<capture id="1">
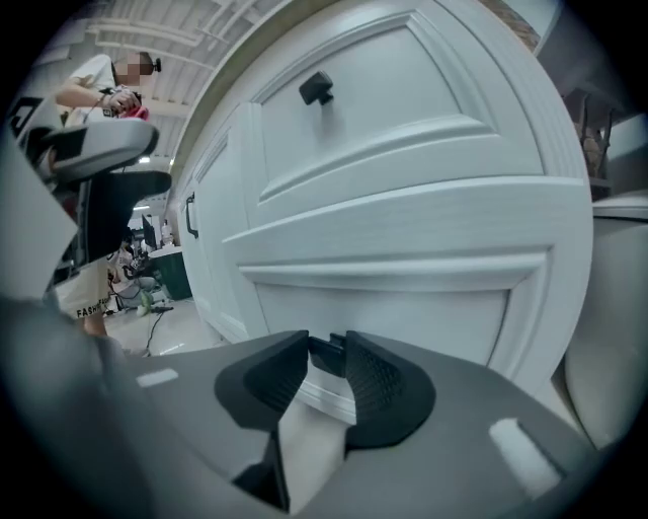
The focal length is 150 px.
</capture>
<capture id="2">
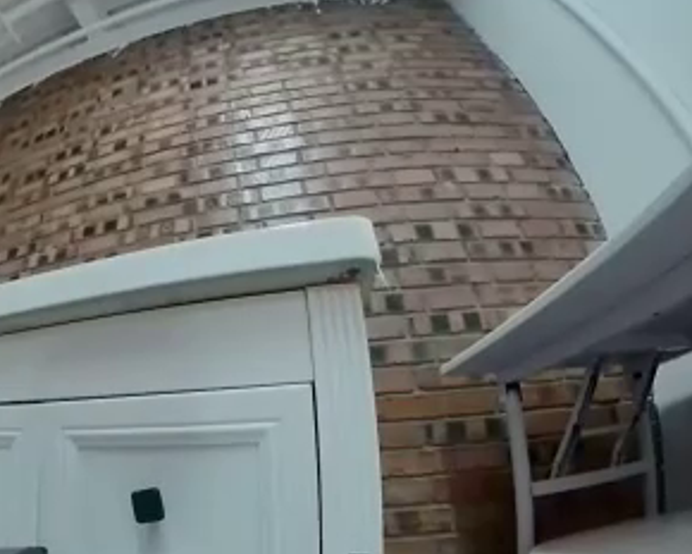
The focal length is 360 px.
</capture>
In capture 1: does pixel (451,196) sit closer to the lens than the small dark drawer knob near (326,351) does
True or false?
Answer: True
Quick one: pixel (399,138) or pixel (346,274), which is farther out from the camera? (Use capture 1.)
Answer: Pixel (346,274)
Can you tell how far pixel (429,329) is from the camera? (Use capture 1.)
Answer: Approx. 9.7 cm
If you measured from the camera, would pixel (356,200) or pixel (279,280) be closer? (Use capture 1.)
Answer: Pixel (356,200)
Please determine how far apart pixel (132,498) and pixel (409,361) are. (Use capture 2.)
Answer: Approx. 66.3 cm
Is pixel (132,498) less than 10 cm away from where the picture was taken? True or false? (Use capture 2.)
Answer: False
